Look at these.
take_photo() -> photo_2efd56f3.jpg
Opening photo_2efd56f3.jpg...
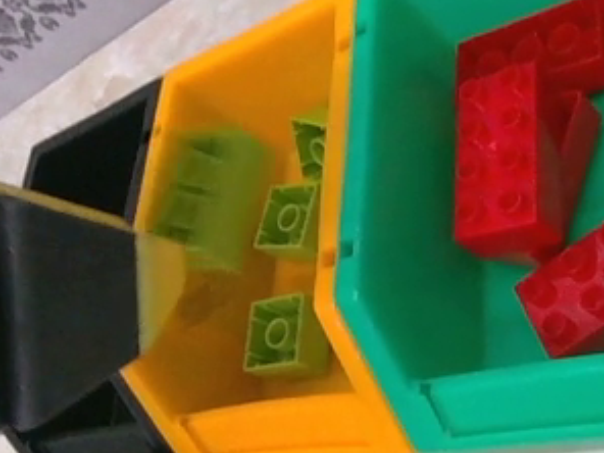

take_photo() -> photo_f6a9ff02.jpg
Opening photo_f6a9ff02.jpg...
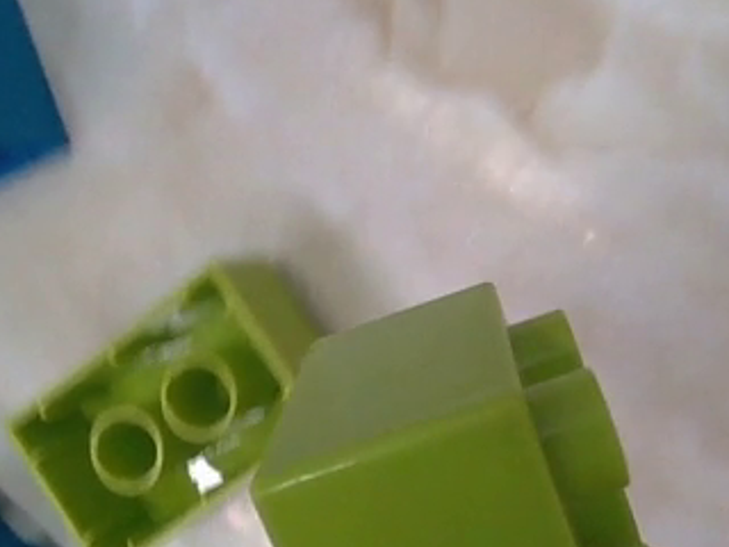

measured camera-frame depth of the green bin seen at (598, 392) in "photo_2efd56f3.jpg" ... 223 mm
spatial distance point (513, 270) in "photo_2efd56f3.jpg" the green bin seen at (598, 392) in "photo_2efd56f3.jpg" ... 85 mm
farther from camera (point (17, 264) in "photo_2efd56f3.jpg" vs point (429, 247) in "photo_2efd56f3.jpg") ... point (429, 247) in "photo_2efd56f3.jpg"
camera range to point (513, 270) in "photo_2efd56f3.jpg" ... 301 mm
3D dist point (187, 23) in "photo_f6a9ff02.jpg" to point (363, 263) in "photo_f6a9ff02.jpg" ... 55 mm
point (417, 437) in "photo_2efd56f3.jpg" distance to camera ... 264 mm
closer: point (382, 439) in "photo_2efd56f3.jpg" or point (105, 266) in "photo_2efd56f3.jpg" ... point (105, 266) in "photo_2efd56f3.jpg"
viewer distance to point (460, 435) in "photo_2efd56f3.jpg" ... 255 mm
